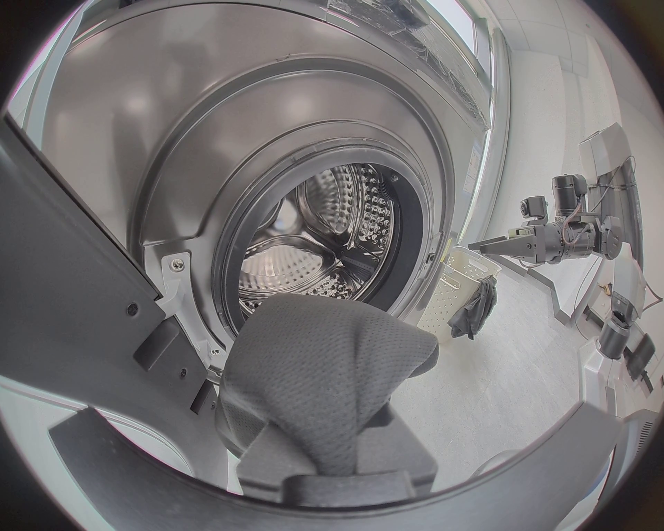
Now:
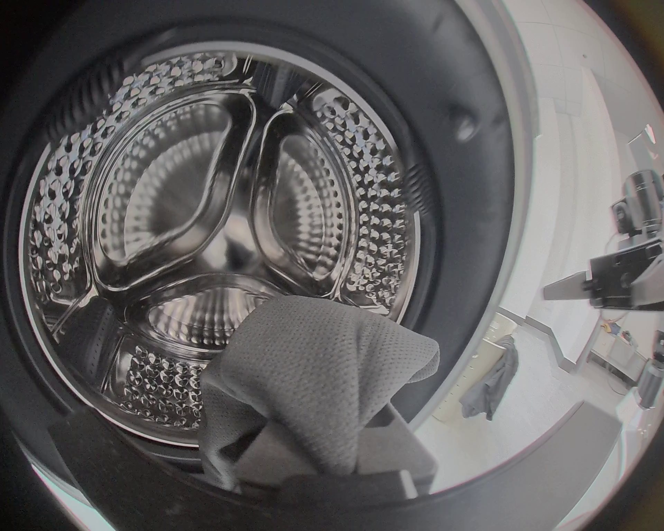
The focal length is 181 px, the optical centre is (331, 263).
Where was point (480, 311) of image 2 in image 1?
[418, 244]
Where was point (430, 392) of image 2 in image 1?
[402, 287]
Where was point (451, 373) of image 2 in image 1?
[410, 276]
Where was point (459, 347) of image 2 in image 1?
[412, 263]
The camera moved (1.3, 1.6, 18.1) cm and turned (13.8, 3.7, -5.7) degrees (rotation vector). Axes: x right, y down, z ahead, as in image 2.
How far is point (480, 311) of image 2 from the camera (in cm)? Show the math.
Same point in image 1: (418, 244)
Lens distortion: too large to triangulate
Estimated depth ≈ 10.8 cm
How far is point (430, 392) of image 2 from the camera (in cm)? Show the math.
Same point in image 1: (402, 287)
Lens distortion: too large to triangulate
Estimated depth ≈ 13.2 cm
